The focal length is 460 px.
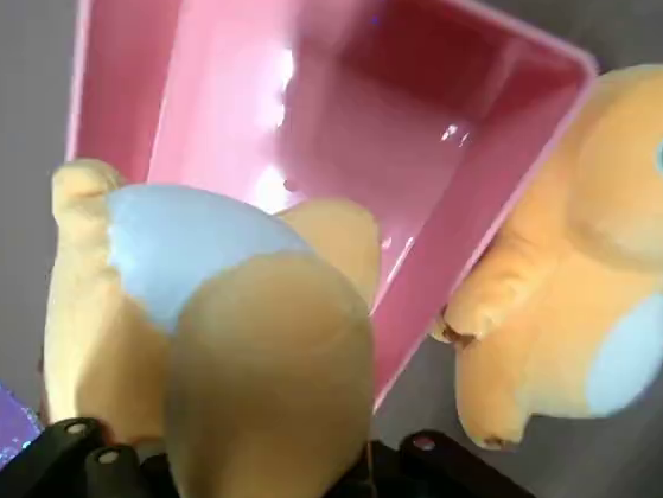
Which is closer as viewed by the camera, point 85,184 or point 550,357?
point 85,184

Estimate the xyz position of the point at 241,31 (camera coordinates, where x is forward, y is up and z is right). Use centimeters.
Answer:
(31.1, 14.7, -6.1)

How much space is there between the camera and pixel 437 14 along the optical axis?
295 mm

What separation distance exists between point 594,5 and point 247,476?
1.096ft

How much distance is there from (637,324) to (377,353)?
176mm

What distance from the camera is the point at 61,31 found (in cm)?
32.6

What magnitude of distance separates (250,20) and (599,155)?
232 mm

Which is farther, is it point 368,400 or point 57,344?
point 57,344

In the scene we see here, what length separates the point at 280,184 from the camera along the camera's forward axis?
1.185ft

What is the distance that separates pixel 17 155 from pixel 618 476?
65.9 cm

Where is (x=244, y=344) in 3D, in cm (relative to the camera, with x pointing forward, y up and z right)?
(10.1, -2.1, -1.9)

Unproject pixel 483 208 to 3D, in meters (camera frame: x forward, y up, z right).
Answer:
(0.278, 0.025, 0.092)

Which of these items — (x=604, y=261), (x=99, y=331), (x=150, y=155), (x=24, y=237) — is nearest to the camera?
(x=99, y=331)

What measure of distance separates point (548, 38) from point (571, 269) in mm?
124

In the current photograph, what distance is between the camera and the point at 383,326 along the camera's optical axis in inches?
14.74

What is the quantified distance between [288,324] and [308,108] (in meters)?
0.257

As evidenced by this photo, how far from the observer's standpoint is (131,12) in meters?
0.256

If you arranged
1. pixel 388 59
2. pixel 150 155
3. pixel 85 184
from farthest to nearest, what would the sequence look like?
pixel 150 155 → pixel 388 59 → pixel 85 184

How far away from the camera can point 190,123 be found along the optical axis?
1.135ft

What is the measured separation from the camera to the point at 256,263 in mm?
115

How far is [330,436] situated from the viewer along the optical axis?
0.098 m

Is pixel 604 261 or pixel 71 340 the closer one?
pixel 71 340

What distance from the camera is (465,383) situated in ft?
0.985
